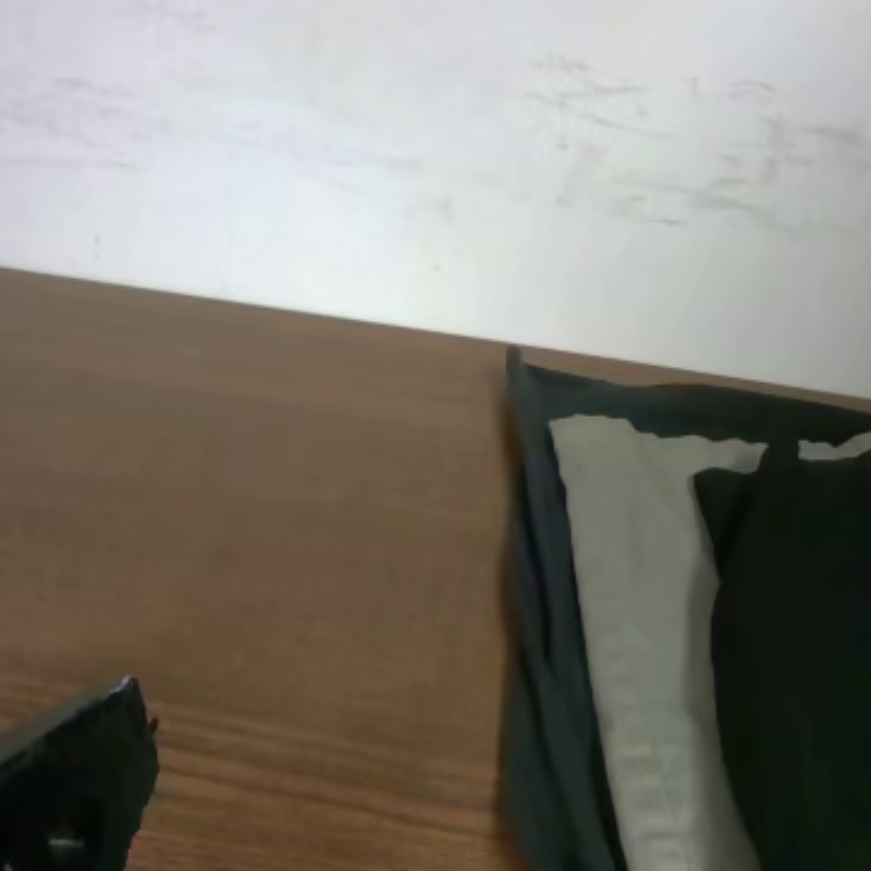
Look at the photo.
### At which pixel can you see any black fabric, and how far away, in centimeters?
[514, 775], 28.0 cm

